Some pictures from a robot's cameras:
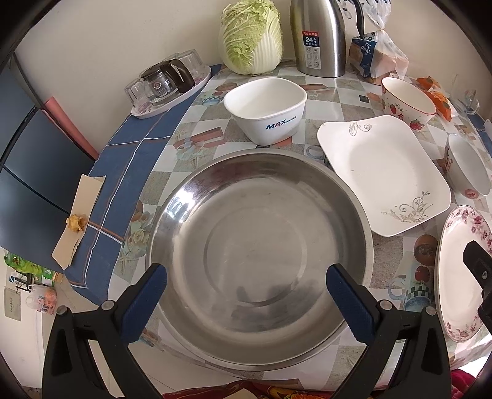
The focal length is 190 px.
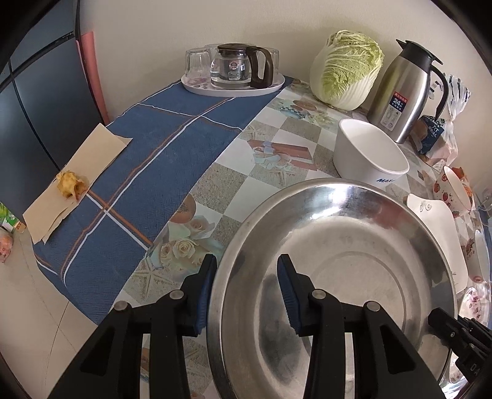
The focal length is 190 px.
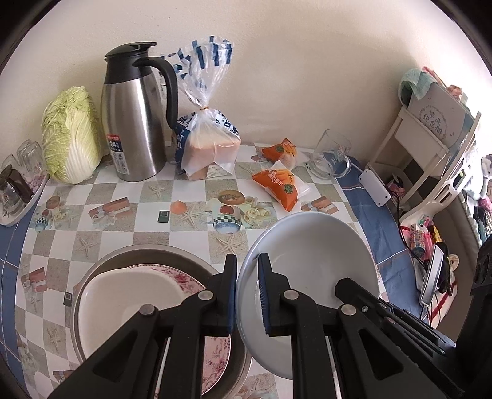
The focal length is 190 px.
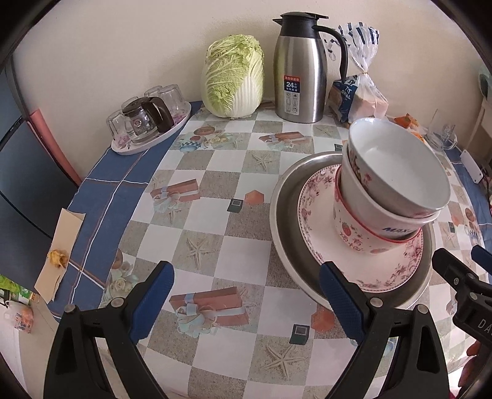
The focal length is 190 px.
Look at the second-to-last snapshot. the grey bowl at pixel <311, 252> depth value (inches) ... 5.8
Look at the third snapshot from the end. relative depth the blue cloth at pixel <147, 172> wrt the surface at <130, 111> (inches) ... -3.6
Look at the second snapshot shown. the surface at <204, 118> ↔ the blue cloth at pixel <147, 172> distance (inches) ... 5.5
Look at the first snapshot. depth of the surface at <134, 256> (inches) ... 9.1
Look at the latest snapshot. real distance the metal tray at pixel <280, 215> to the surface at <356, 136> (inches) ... 4.4
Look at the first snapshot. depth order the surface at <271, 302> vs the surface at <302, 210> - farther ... surface at <302, 210>
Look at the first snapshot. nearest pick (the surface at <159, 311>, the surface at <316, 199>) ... surface at <159, 311>
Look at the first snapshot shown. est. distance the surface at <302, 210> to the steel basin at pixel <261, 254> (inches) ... 2.6
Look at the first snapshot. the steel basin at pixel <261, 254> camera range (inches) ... 7.7
